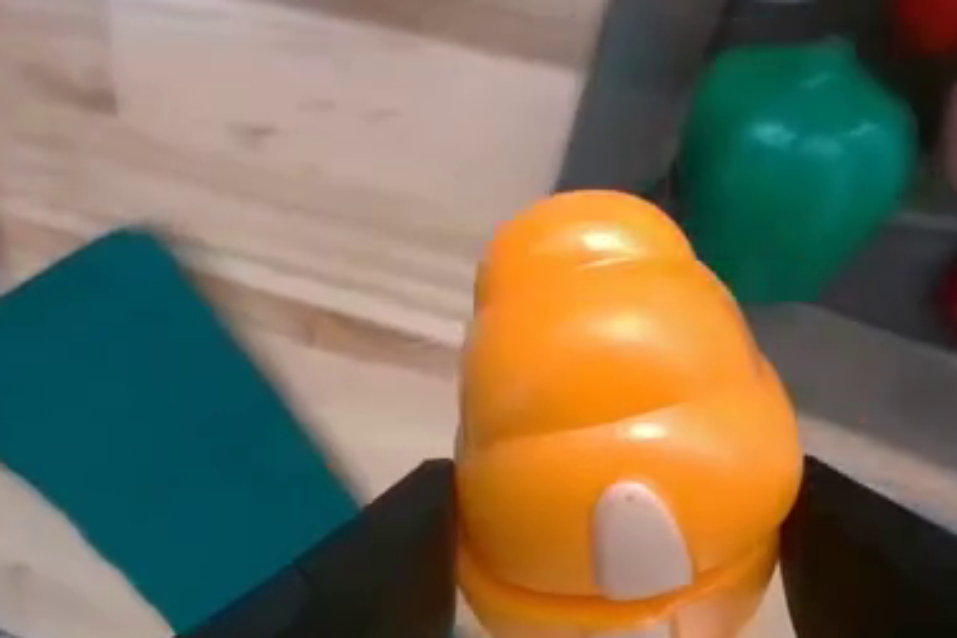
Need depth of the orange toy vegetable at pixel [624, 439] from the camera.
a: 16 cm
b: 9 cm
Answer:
b
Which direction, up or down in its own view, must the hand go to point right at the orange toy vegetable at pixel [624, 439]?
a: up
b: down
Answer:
a
